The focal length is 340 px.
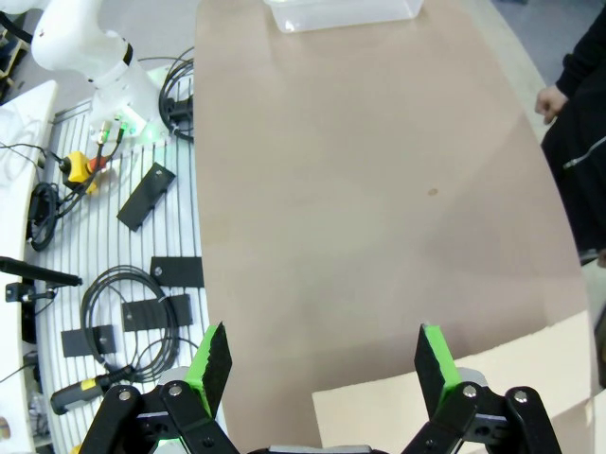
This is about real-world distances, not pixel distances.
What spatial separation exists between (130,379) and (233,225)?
1.284 ft

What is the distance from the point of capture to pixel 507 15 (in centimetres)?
168.5

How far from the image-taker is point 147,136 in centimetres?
72.5

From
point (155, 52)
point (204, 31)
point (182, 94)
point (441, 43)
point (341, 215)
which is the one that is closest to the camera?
point (341, 215)

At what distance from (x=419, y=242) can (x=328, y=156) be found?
19.0 cm

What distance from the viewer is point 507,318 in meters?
0.43

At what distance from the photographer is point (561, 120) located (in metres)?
0.54

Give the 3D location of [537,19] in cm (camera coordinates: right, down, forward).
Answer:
(166.7, -154.6, 166.5)

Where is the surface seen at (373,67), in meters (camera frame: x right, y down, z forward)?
(0.126, -0.304, 0.559)

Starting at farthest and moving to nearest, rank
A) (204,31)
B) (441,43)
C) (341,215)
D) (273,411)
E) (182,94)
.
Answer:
(182,94), (204,31), (441,43), (341,215), (273,411)

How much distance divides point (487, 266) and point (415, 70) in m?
0.37

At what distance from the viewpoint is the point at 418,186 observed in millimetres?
494

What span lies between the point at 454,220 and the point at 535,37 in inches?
85.64

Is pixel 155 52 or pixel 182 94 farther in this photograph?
pixel 155 52

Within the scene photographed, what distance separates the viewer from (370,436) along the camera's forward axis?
30.4 centimetres

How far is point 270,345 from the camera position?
1.487 ft

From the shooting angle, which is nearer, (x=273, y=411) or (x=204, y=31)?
(x=273, y=411)

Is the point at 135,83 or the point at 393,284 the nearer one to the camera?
the point at 393,284

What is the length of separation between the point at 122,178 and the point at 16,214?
0.31m

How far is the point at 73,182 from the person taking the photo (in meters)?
0.65

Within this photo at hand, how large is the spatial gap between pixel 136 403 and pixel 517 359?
1.195 ft

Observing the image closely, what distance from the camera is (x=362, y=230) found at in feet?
1.59

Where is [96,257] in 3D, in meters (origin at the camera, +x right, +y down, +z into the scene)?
(-0.461, 0.048, 0.668)
